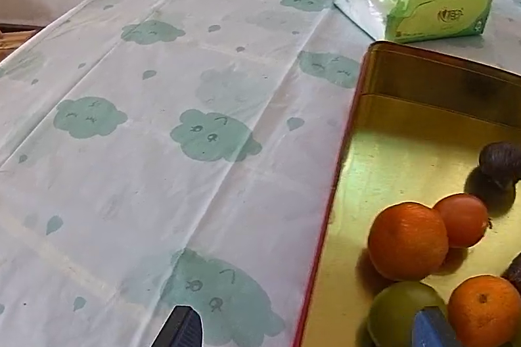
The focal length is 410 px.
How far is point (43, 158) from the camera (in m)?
0.24
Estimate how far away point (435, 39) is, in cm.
35.3
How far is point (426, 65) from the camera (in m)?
0.26
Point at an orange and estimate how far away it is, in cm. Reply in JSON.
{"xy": [406, 238], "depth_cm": 18.5}
